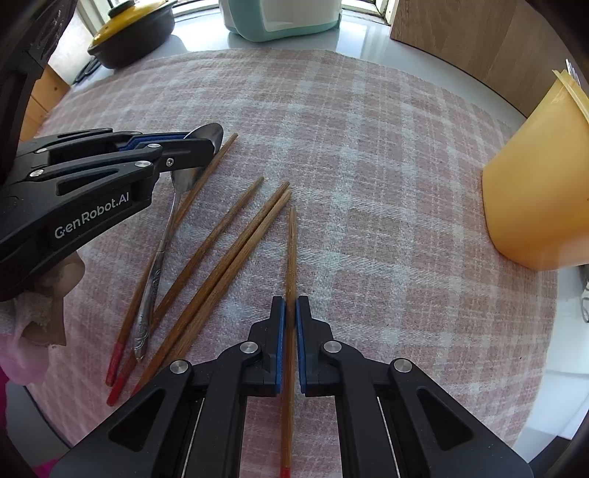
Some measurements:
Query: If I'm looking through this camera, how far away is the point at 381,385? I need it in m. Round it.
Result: About 0.06 m from the camera.
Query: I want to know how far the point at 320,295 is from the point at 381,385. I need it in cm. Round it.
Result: Around 7 cm, point to point.
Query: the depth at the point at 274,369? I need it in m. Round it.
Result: I'd estimate 0.07 m.
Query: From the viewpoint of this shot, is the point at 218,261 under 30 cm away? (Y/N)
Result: Y
